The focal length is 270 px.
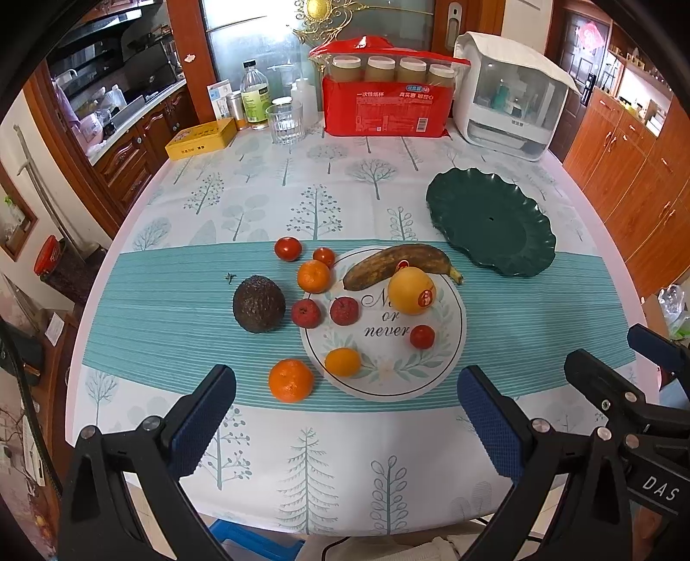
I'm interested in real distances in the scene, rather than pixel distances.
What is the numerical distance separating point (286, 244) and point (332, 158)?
0.836ft

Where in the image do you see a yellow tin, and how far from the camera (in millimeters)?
[202, 137], 504 millimeters

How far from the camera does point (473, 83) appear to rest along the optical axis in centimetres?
39.0

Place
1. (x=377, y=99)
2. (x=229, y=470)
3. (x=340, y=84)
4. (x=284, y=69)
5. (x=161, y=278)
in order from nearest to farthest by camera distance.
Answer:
(x=229, y=470) < (x=161, y=278) < (x=340, y=84) < (x=377, y=99) < (x=284, y=69)

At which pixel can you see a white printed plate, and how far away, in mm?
(434, 370), 279 mm

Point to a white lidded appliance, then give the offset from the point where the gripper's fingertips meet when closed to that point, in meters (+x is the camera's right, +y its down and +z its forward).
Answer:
[509,92], offset (0.379, -0.491, 0.254)

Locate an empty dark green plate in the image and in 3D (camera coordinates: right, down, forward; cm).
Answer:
(492, 220), at (25.0, -12.0, 38.3)

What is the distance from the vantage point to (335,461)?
23.3 centimetres

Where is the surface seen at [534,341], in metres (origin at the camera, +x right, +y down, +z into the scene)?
(0.258, 0.067, 0.286)

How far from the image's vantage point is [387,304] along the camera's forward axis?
32.2 cm

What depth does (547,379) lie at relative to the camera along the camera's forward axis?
0.259 m

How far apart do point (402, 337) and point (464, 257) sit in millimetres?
159

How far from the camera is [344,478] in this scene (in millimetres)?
223

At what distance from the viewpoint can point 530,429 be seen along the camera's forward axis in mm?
61

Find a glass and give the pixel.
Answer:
(285,123)

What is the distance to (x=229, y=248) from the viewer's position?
0.374 metres

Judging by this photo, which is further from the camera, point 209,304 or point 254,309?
point 209,304

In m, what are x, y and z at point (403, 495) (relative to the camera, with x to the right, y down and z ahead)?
(0.062, 0.210, 0.210)

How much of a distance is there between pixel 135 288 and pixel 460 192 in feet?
1.912

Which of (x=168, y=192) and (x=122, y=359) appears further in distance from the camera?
(x=168, y=192)

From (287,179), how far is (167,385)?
0.393 meters

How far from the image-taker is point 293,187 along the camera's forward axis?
0.439 meters

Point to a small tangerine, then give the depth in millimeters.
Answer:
(343, 361), 264 millimeters
